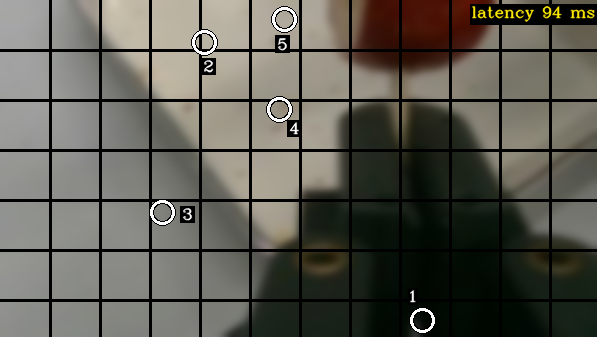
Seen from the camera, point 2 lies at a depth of 20 cm.
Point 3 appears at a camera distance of 17 cm.
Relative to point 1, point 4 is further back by 11 cm.
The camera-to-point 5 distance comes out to 21 cm.
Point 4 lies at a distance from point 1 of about 11 cm.
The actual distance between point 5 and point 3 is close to 8 cm.
